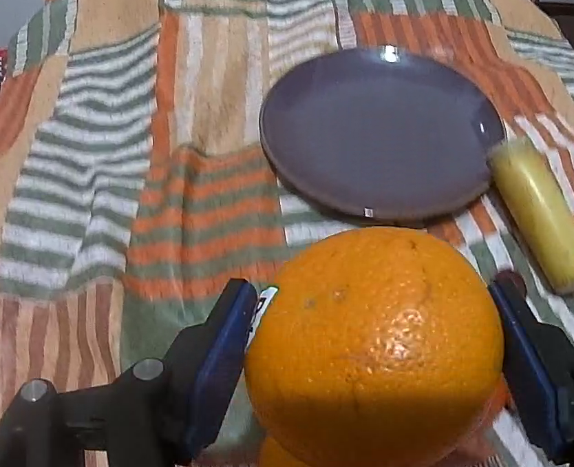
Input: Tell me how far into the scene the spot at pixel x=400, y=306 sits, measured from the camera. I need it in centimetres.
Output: 8.8
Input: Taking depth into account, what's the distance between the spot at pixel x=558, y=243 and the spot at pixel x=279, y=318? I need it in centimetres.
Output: 20.8
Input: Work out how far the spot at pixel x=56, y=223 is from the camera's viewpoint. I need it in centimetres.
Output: 28.0
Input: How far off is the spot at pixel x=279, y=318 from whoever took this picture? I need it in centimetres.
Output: 10.0
